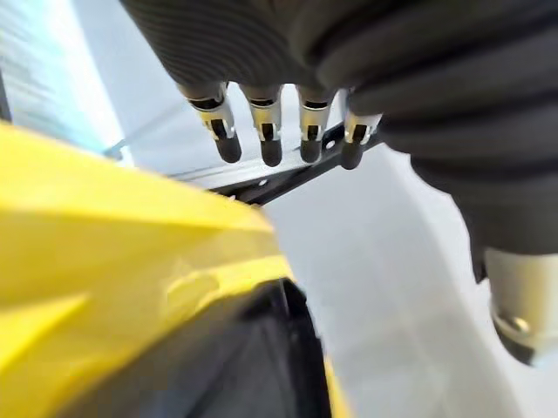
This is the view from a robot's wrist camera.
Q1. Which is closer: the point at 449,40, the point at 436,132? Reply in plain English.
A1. The point at 449,40 is closer to the camera.

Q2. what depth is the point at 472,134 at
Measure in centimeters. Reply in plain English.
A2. Looks like 7.6 cm.

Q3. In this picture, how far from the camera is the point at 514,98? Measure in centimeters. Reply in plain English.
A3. I'd say 6.7 cm.

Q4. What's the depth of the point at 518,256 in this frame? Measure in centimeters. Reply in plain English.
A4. It's 11.8 cm away.

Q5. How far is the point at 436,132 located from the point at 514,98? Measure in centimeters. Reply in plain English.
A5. Best guess: 1.8 cm.

